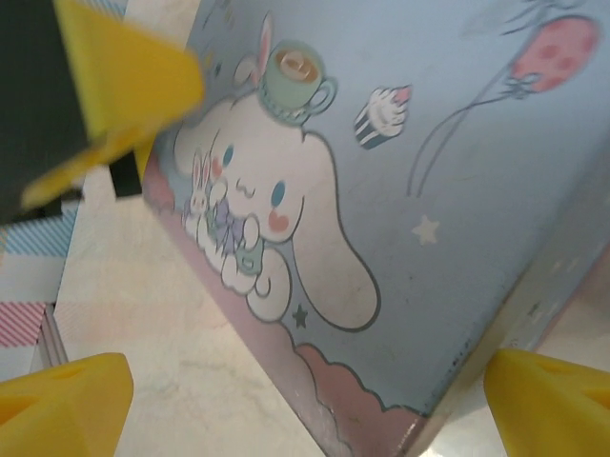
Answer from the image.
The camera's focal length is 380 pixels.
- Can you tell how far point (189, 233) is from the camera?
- From where the picture was taken, point (189, 233) is about 149 millimetres away.
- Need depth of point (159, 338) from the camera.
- Measured from the camera, point (159, 338) is 322 millimetres away.
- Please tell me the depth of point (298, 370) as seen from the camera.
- In this image, the depth of point (298, 370) is roughly 97 millimetres.
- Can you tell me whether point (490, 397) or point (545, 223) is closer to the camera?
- The nearer to the camera, of point (490, 397) and point (545, 223), is point (545, 223).
